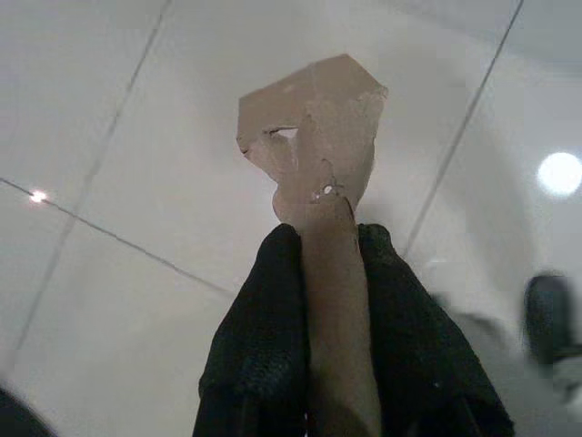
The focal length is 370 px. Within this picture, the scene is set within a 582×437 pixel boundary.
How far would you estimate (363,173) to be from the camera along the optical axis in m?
0.104

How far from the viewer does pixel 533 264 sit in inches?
21.50

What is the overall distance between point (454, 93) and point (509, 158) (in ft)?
0.422

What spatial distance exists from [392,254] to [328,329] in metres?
0.024

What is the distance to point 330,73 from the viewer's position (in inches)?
4.72

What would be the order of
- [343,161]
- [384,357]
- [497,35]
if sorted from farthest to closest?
[497,35]
[343,161]
[384,357]

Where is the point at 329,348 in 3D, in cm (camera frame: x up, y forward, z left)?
(-2.1, 6.2, -0.6)

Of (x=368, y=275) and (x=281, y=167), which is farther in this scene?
(x=281, y=167)

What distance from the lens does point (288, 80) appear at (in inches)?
5.17

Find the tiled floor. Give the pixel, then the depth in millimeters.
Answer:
[109,137], 669 millimeters

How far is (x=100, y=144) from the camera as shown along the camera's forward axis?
672 mm

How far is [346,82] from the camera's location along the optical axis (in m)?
0.115

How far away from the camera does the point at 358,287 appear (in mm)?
70

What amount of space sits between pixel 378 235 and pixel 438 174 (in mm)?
531

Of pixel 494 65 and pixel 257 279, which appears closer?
pixel 257 279

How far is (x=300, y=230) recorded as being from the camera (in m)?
0.089

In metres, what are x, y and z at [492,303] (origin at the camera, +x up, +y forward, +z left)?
(-0.124, 0.553, -0.300)

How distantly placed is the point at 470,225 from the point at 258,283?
0.563 metres
